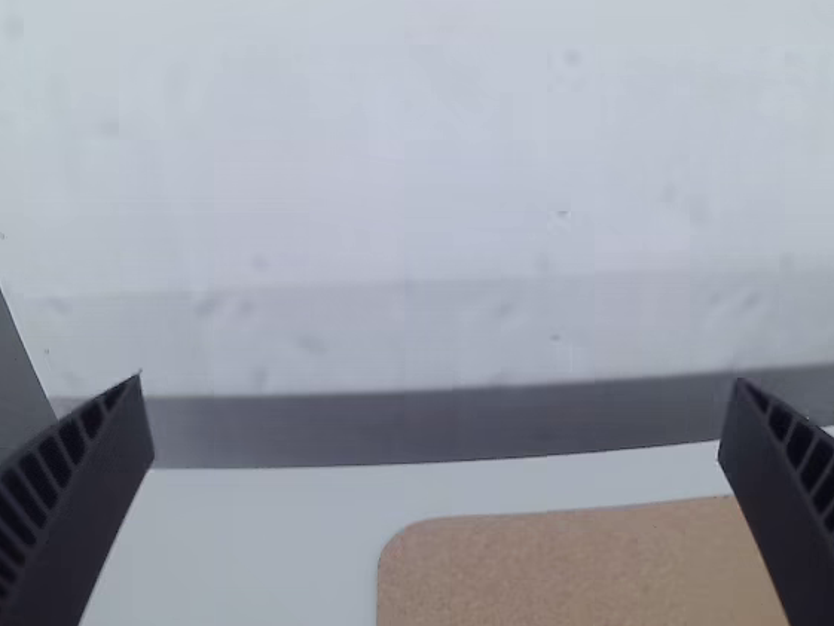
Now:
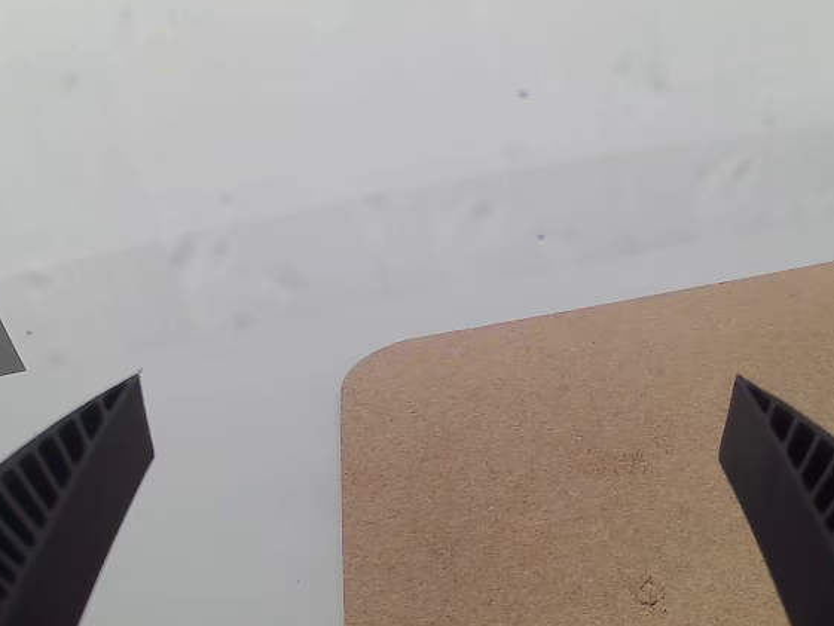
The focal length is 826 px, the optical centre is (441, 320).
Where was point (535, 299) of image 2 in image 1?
[552, 491]
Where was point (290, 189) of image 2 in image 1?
[321, 266]
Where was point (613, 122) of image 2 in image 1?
[641, 246]
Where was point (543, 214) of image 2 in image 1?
[558, 317]
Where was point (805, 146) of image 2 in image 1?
[815, 282]
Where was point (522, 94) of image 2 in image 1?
[561, 212]
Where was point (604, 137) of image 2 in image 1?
[629, 258]
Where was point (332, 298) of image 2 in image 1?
[346, 362]
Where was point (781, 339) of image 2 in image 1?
[752, 568]
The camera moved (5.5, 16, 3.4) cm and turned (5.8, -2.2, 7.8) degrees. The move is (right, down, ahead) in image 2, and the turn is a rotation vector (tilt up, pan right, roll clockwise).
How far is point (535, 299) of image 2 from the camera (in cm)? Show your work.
In image 1: (552, 491)
Lens distortion: small
Corrected for the turn = (552, 491) rotated by (-5.8, 2.2, -7.8) degrees = (616, 562)
Disparity in y = 562 - 299 = 263 px
Pixels from centre = 562 - 320 = 242 px
Depth = (focal length * move down - pixels from centre * move ahead) / disparity = (826 * 16 - 242 * 3.4) / 263 = (13216 - 822.8) / 263 = 12393.2 / 263 = 47.1 cm
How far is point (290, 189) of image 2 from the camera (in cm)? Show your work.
In image 1: (321, 266)
Lens distortion: small
Corrected for the turn = (321, 266) rotated by (-5.8, 2.2, -7.8) degrees = (353, 364)
Disparity in y = 364 - 189 = 175 px
Pixels from centre = 364 - 320 = 44 px
Depth = (focal length * move down - pixels from centre * move ahead) / disparity = (826 * 16 - 44 * 3.4) / 175 = (13216 - 149.6) / 175 = 13066.4 / 175 = 74.7 cm
